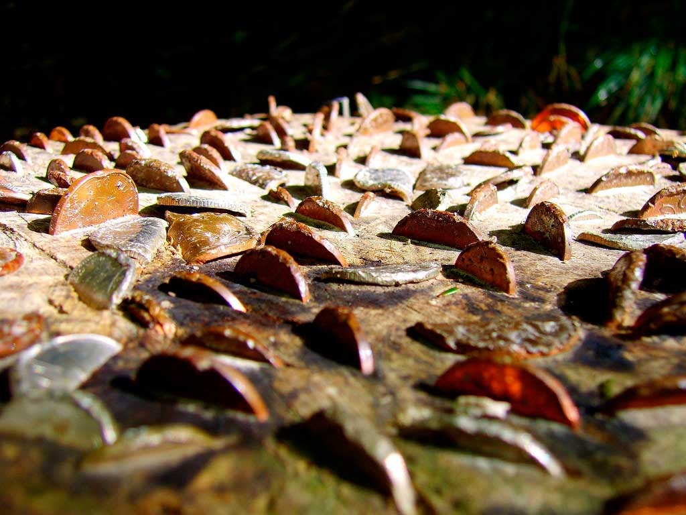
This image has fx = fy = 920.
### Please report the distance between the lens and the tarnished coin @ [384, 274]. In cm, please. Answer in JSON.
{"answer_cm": 17.0}

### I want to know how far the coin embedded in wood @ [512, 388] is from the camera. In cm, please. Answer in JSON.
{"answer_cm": 13.2}

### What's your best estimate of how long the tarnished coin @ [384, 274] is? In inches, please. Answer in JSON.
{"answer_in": 0.9}

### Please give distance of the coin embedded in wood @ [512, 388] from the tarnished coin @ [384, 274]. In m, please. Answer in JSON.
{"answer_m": 0.045}

